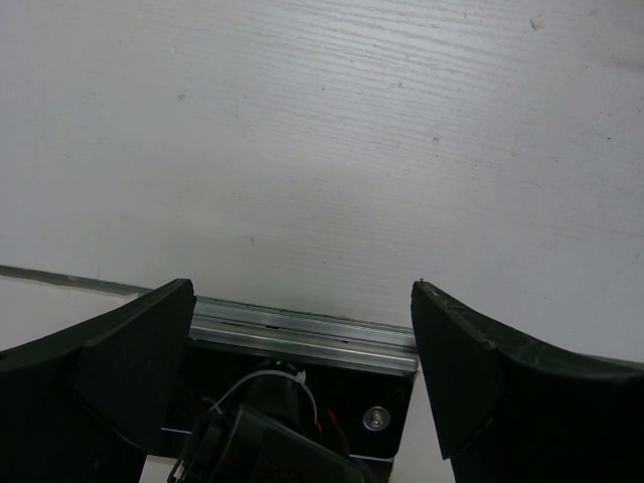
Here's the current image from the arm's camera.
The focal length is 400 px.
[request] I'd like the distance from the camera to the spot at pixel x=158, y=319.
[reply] 11.8 centimeters
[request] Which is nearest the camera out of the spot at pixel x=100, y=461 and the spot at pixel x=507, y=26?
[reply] the spot at pixel x=100, y=461
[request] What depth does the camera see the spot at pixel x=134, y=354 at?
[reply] 10.3 centimeters
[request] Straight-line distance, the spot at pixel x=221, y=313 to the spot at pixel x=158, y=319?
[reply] 16.9 centimeters
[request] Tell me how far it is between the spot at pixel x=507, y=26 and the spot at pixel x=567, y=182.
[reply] 10.9 centimeters
